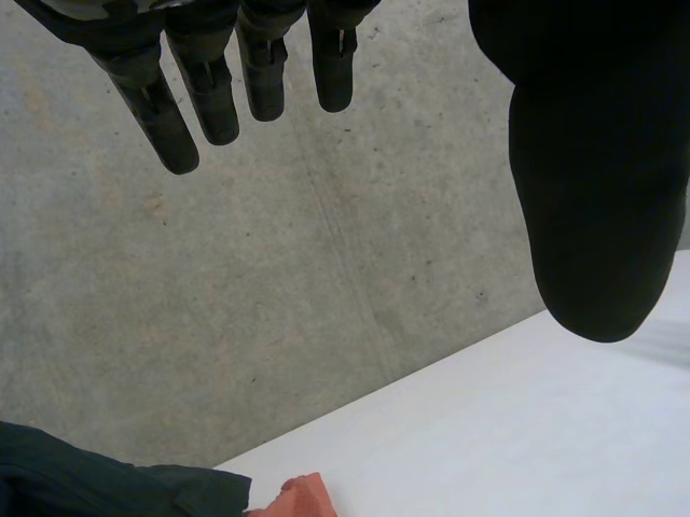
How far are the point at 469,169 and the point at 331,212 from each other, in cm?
26.8 cm
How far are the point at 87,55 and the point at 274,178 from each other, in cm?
31.7 cm
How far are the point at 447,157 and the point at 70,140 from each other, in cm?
59.5 cm
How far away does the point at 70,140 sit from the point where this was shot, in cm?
60.3 cm
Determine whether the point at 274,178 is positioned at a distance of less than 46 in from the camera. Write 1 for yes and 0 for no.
1
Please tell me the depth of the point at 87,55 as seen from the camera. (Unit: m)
0.610 m
